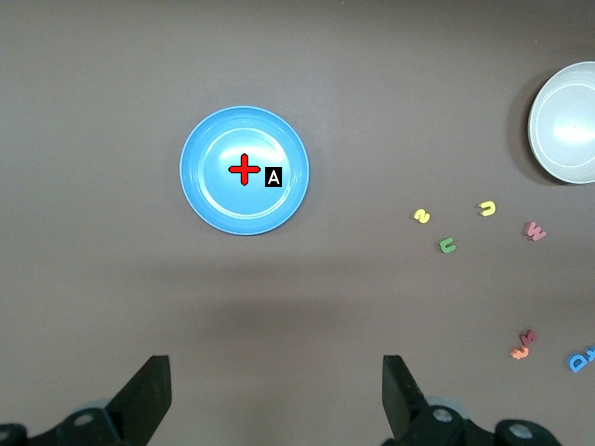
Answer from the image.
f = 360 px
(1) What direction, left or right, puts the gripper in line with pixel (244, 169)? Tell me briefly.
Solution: My answer: left.
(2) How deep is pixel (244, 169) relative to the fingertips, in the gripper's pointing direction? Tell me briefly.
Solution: Around 42.0 cm forward.
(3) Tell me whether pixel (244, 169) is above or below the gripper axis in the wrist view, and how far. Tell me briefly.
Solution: Looks like 11.7 cm up.
